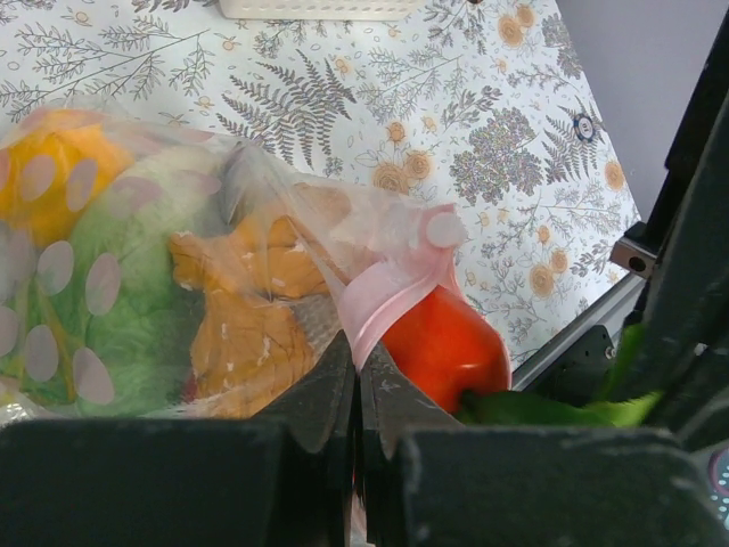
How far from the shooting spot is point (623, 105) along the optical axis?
0.674m

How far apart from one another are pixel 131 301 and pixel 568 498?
0.228 metres

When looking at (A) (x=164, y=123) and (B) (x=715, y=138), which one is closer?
(B) (x=715, y=138)

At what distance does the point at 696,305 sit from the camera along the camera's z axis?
0.359 feet

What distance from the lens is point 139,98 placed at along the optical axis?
0.372 meters

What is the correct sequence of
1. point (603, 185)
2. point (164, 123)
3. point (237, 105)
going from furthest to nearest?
point (603, 185) > point (237, 105) > point (164, 123)

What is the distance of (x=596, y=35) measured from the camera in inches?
26.01

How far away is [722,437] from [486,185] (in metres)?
0.437

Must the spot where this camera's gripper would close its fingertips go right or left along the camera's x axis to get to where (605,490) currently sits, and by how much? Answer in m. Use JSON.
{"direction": "right", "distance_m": 0.018}

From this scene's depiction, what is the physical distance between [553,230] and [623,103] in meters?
0.241

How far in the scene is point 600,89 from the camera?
687 millimetres

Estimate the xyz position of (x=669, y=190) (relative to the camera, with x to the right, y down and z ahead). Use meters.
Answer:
(0.098, -0.027, 0.156)

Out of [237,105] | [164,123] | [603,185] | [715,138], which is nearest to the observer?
[715,138]

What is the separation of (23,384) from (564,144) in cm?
60.6

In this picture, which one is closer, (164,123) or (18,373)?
(18,373)

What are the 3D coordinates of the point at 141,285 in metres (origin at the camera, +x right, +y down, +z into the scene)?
(-0.103, 0.006, 0.225)

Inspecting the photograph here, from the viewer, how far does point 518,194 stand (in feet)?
1.856

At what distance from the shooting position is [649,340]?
4.44 inches

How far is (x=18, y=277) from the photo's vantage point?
0.274 meters

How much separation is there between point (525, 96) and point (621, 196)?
0.667ft

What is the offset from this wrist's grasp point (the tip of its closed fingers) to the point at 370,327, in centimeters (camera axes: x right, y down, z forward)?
(0.4, -0.6, -1.5)

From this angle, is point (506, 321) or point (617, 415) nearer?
point (617, 415)

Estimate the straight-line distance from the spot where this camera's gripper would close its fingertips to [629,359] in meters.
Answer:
0.073

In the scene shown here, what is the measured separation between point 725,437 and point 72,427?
0.156 metres

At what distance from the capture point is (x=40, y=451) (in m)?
0.033

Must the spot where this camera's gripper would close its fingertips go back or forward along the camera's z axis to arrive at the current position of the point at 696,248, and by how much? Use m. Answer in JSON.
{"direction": "back", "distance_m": 0.038}

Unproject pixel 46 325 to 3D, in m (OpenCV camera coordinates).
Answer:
(-0.165, 0.027, 0.251)
